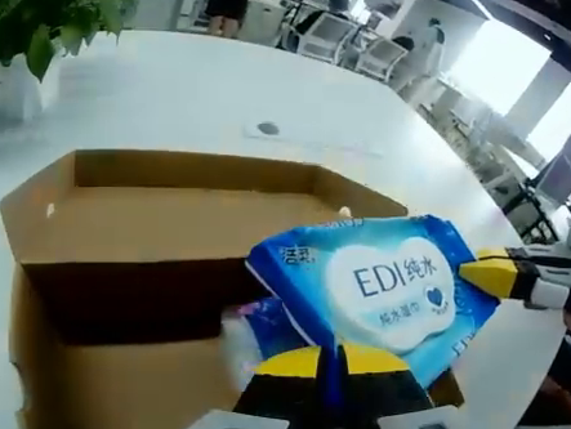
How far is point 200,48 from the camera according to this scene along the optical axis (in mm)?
649

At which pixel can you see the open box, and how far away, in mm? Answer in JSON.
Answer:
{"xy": [105, 304], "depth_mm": 161}

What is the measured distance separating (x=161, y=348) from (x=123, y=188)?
0.164m

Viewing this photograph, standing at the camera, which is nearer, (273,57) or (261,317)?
(261,317)

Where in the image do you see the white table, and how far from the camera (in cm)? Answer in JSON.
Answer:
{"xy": [233, 85], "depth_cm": 53.8}

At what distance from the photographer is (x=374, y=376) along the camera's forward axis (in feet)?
0.250

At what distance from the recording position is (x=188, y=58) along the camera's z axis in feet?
1.892

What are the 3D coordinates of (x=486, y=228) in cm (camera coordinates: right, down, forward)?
(47.4, 3.1, 51.9)

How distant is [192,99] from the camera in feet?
1.472

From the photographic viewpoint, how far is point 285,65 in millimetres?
749

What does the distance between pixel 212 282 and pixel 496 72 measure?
5.602 metres

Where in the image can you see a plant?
[32, 8]

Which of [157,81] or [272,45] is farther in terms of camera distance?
[272,45]

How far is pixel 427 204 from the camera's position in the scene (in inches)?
18.87

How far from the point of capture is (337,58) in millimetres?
2477

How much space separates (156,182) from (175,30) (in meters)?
3.125

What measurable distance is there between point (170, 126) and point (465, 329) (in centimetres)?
43.8

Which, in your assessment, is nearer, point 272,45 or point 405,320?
point 405,320

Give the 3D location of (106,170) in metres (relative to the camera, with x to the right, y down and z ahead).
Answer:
(-0.194, -0.047, 0.243)

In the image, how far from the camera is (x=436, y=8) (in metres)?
3.999
